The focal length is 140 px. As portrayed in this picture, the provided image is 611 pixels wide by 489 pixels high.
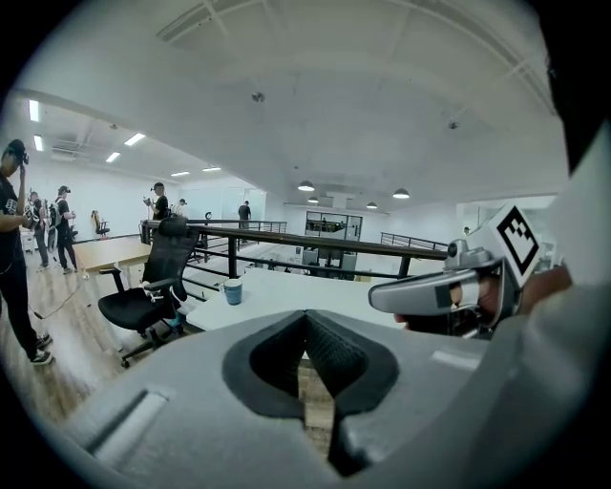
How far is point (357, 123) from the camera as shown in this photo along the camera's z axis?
107.71 inches

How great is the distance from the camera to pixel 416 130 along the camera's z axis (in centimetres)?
237.0

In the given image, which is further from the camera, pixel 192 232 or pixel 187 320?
pixel 192 232

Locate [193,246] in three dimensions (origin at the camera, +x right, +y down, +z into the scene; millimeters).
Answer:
(-935, 35, 1036)

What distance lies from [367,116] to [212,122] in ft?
10.39

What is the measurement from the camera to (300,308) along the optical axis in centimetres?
58.8

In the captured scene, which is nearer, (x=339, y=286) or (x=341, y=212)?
(x=339, y=286)

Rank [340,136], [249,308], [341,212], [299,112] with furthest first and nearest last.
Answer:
[341,212]
[340,136]
[299,112]
[249,308]

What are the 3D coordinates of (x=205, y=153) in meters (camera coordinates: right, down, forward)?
(-1.868, -1.689, 2.151)

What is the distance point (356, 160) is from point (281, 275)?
4.80m

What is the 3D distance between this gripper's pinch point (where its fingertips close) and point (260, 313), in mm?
500

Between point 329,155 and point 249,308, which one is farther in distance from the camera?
point 329,155

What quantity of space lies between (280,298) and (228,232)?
0.76 meters

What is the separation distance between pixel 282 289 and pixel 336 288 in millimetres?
313

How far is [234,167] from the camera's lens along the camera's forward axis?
10.156ft

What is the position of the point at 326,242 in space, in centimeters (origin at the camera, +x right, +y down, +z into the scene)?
(15.0, -0.4, 102.1)

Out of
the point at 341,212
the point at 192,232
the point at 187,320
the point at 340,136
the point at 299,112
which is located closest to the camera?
the point at 187,320

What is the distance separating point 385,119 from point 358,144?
3.701 ft

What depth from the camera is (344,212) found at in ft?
25.13

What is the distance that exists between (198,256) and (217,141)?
8.189 ft

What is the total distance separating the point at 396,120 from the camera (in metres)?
2.33

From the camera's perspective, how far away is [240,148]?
2950mm

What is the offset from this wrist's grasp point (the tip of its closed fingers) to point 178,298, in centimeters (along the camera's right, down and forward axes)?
(-93.9, 35.7, 71.0)

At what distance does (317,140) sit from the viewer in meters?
3.61

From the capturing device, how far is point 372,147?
3472 millimetres

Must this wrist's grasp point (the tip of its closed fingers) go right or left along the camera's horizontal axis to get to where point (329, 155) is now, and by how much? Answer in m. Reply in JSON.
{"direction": "right", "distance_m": 0.792}

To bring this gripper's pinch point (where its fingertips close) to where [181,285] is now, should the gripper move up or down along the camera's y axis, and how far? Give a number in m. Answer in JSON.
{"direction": "down", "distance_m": 0.280}
